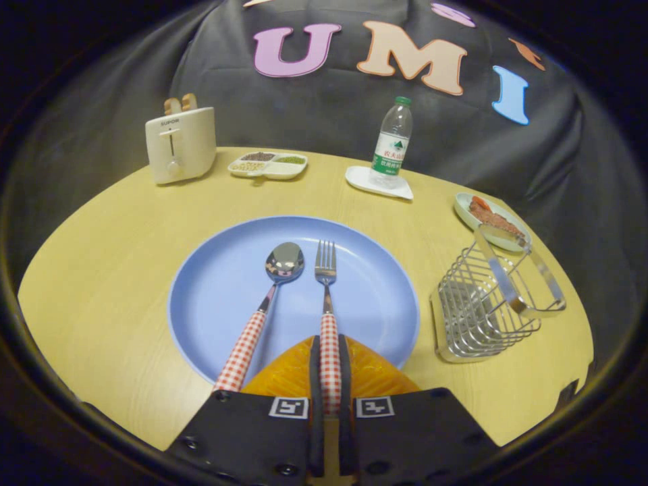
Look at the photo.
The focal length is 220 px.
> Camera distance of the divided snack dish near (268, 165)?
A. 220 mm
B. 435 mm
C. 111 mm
B. 435 mm
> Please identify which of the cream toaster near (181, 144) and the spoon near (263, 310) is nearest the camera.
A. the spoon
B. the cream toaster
A. the spoon
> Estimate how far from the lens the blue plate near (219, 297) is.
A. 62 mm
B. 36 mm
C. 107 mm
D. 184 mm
D. 184 mm
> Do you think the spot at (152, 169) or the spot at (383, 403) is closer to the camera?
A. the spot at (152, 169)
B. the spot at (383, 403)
B. the spot at (383, 403)
